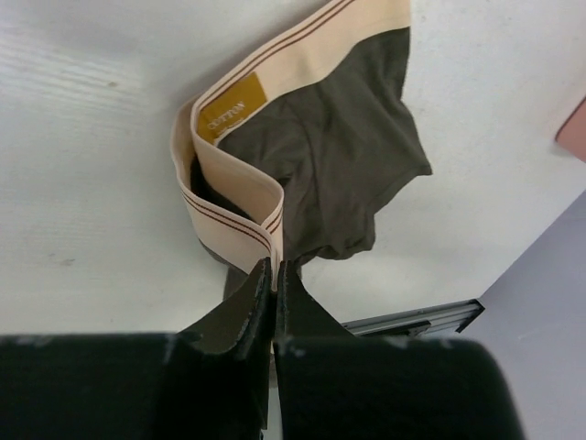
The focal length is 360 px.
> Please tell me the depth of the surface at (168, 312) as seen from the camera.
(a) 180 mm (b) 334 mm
b
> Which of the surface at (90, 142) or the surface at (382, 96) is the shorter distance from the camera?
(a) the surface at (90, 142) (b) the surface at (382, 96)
a
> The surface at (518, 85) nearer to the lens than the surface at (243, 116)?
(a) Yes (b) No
b
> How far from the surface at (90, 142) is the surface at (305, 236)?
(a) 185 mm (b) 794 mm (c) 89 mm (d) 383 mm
a
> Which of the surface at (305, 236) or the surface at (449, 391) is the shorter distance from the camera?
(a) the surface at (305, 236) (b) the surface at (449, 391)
b
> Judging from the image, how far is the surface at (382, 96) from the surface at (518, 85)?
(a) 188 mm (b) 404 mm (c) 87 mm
a
